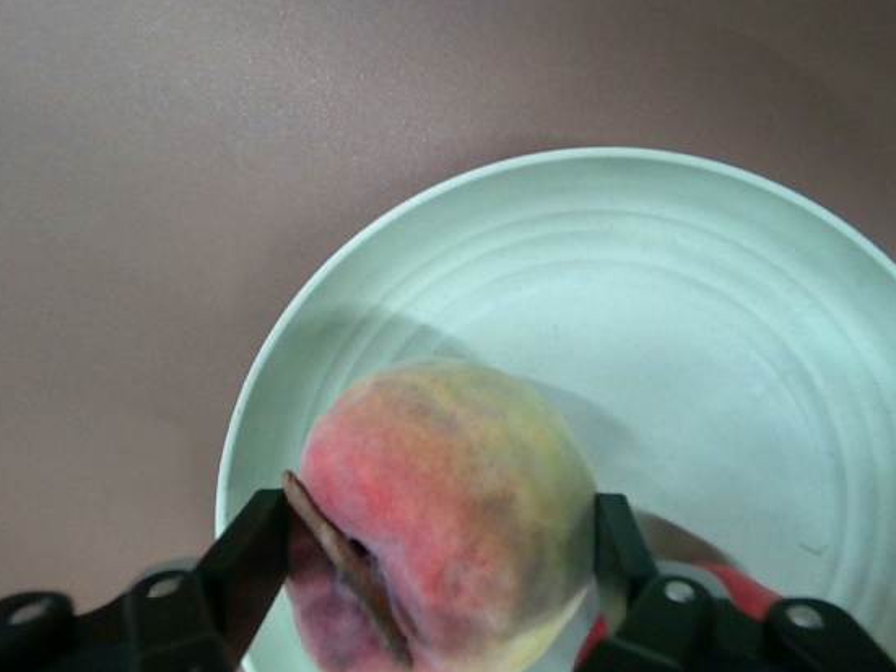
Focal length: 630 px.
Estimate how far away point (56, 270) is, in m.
0.21
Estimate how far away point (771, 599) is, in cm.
16.9
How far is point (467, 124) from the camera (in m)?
0.20
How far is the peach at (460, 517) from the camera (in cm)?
13.3
